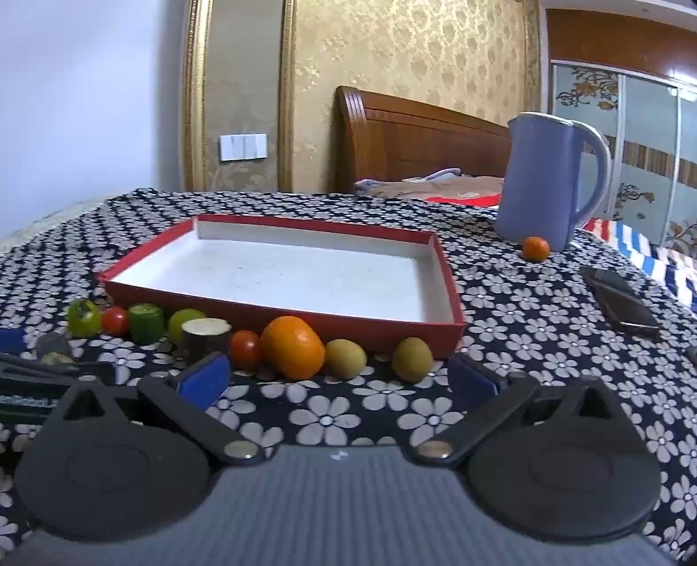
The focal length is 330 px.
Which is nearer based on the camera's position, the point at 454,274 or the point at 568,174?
the point at 454,274

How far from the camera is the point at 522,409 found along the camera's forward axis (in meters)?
0.07

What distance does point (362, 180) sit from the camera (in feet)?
4.23

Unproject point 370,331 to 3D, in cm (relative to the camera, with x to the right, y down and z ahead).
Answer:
(1.5, 3.4, 23.1)

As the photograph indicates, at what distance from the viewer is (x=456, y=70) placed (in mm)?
1616

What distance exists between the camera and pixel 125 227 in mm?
493

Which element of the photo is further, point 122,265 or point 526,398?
point 122,265

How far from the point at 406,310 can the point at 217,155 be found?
98.2 centimetres

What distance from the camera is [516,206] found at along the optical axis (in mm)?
508

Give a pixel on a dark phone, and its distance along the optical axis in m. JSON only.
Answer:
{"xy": [619, 300], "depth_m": 0.316}

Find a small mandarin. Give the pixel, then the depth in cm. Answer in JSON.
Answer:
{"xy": [536, 249], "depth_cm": 43.1}

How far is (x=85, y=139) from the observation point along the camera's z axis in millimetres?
744

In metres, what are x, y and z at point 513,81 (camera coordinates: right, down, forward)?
(1.330, -1.586, 2.027)

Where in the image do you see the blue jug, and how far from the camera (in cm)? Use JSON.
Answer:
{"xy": [541, 180], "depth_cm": 46.5}

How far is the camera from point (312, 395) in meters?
0.19

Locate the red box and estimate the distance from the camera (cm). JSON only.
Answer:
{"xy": [277, 311], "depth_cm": 22.9}

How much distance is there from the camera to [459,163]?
1.71 m

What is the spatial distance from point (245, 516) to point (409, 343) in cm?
19.0

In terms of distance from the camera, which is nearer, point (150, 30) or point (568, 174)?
point (568, 174)

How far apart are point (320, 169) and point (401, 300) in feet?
3.74

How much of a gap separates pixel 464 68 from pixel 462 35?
0.23 m
